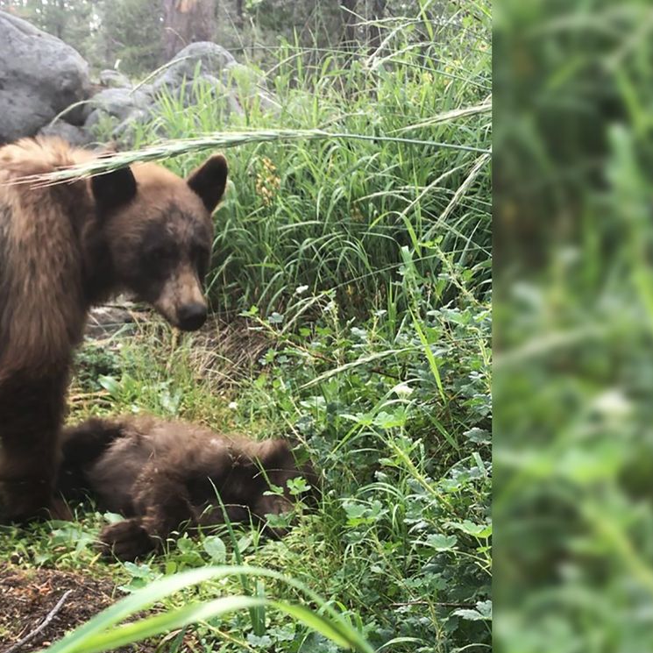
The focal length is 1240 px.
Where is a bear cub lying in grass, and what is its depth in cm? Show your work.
Position in the image: (173, 478)
Edge pixels: (60, 473), (314, 485)
Size in pixels = √((314 - 60)² + (485 - 473)²) = 254 px
Actual size ≈ 47.7 cm
Depth = focal length · actual size / size in pixels = 1240 · 47.7 / 254 = 232.9 cm
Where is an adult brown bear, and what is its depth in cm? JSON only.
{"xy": [10, 300], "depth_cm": 258.4}
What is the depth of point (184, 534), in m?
2.293
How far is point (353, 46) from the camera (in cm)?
220.8
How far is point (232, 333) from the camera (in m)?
2.337
